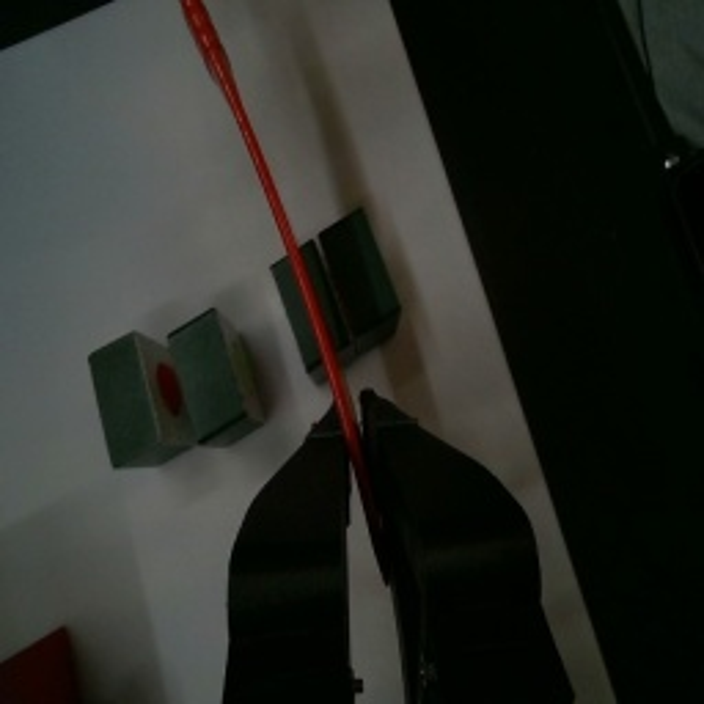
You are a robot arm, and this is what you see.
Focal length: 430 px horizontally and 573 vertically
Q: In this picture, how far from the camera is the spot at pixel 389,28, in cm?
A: Around 21.3 centimetres.
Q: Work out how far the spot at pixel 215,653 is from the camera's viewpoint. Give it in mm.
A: It's roughly 187 millimetres from the lens.
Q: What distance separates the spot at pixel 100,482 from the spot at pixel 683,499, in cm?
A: About 26.6 centimetres apart.
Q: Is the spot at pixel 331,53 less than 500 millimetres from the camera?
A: Yes
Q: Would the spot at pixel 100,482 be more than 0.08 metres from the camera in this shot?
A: Yes
